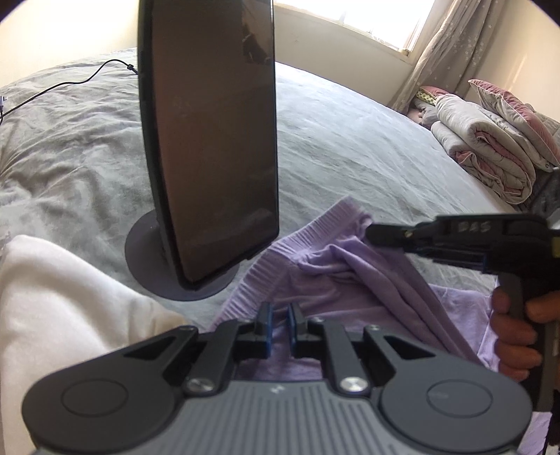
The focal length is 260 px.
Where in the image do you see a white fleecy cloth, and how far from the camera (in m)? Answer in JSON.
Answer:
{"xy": [70, 298], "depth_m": 0.093}

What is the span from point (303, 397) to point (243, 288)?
0.368ft

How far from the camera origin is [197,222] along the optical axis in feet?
0.37

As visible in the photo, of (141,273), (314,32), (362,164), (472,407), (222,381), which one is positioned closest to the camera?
(472,407)

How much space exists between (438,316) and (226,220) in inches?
7.34

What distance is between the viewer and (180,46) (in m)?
0.07

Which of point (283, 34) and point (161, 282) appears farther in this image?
point (283, 34)

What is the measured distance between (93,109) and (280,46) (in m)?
2.28

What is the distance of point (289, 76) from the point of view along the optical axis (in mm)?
878

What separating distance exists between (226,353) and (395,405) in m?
0.05

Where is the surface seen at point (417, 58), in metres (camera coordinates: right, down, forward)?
(1.270, -1.710, 1.651)

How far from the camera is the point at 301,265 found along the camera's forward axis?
18.1cm

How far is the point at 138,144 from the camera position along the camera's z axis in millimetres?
244

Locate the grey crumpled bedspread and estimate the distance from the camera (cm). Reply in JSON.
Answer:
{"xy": [350, 147], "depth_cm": 43.9}

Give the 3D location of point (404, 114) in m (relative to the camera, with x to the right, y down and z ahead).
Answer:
(1.135, -1.177, 1.906)

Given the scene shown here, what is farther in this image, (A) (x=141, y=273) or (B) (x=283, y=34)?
(B) (x=283, y=34)

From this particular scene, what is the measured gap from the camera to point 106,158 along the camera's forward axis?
21.1 centimetres

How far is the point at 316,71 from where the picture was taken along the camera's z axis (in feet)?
6.50

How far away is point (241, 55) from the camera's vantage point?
9.8 centimetres
